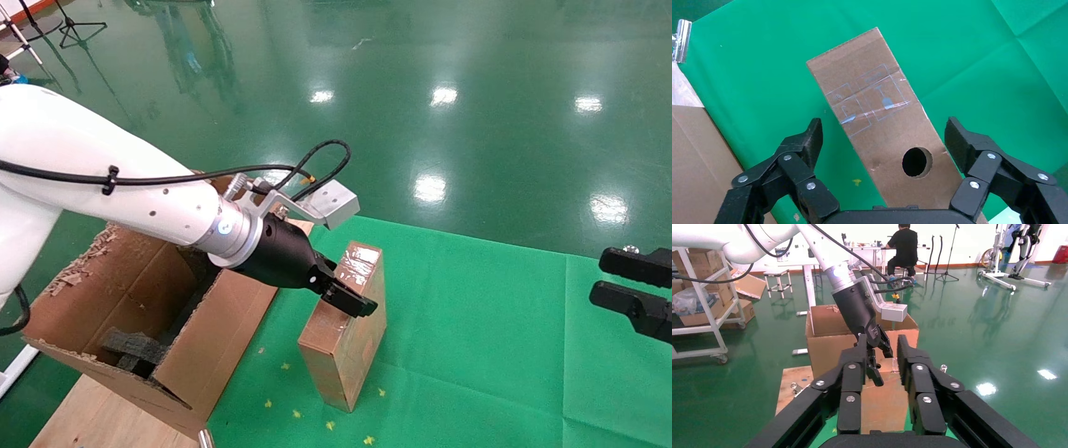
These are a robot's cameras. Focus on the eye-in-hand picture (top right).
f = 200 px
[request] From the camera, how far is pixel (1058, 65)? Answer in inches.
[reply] About 16.4in
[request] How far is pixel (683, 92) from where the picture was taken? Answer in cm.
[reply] About 31.8cm
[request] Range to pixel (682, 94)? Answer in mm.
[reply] About 318mm
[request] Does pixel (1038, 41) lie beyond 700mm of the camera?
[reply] No
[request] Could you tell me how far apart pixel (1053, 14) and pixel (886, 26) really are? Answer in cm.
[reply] About 35.2cm
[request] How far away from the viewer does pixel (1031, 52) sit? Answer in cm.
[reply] About 40.5cm
